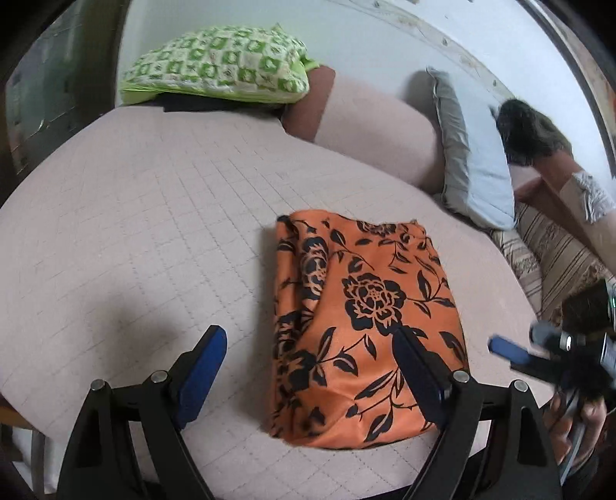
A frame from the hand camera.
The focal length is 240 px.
| pixel of the grey cushion | [469, 169] |
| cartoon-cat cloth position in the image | Not visible |
| depth of the pink bolster | 540 mm |
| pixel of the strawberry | Not in view |
| pale quilted bed position in the image | [153, 239] |
